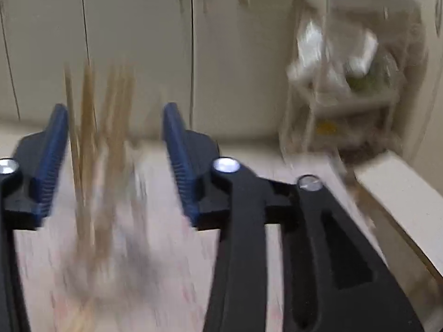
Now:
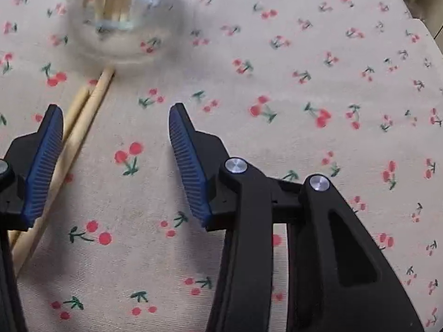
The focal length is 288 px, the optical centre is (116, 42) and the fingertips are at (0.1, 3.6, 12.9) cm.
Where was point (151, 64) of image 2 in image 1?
[125, 298]
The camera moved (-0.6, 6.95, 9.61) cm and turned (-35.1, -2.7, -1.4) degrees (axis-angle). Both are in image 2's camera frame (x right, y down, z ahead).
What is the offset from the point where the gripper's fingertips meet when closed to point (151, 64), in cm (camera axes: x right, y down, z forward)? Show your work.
In image 1: (125, 298)
Lens distortion: large, but it mostly cancels out here
Without the rotation = (125, 298) rotated by (35.1, 2.7, 1.4) degrees = (132, 75)
Parallax in x = 132 - 151 = -19 px
Pixels from centre = 132 - 116 = 16 px
Depth = (focal length * move right - pixels from centre * move ahead) / parallax = (288 * (-0.6) - 16 * 9.61) / (-19) = (-172.8 - 153.76) / (-19) = -326.56 / (-19) = 17.2 cm
Right of the camera = (x - centre x) * depth / focal length = (151 - 116) * 17.2 / 288 = 2.1 cm
Down from the camera = (y - centre y) * depth / focal length = (64 - 42) * 17.2 / 288 = 1.3 cm
Offset = (right, down, depth) - fingertips = (2.1, 1.3, 17.2) - (0.1, 3.6, 12.9) = (2.0, -2.3, 4.3) cm
Would the fingertips close on that exact spot? no
